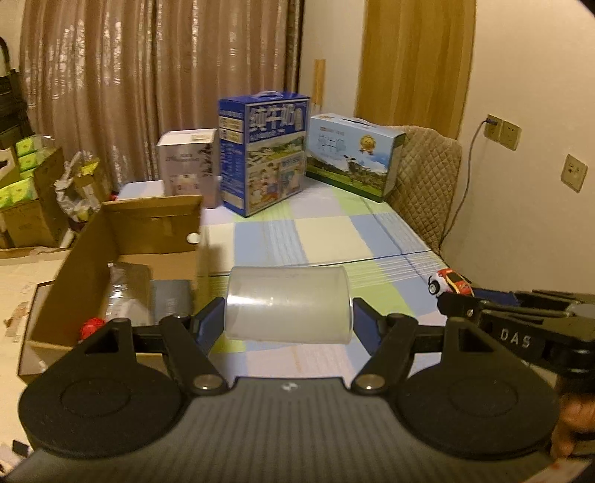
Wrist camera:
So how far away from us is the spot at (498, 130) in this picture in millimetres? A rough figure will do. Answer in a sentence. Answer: In camera coordinates, the spot at (498, 130) has a depth of 748 millimetres.
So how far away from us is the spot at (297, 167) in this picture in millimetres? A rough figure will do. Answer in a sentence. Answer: In camera coordinates, the spot at (297, 167) has a depth of 744 millimetres.
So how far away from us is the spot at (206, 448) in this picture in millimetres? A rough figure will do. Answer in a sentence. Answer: In camera coordinates, the spot at (206, 448) has a depth of 39 millimetres.
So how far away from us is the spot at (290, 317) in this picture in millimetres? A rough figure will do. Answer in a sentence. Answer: In camera coordinates, the spot at (290, 317) has a depth of 140 millimetres.
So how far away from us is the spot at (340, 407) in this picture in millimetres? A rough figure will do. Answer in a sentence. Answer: In camera coordinates, the spot at (340, 407) has a depth of 51 millimetres.
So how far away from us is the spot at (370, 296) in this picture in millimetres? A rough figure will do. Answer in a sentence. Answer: In camera coordinates, the spot at (370, 296) has a depth of 481 millimetres.
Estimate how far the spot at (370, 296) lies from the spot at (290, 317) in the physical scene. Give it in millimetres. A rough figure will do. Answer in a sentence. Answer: The estimated distance from the spot at (370, 296) to the spot at (290, 317) is 377 millimetres.
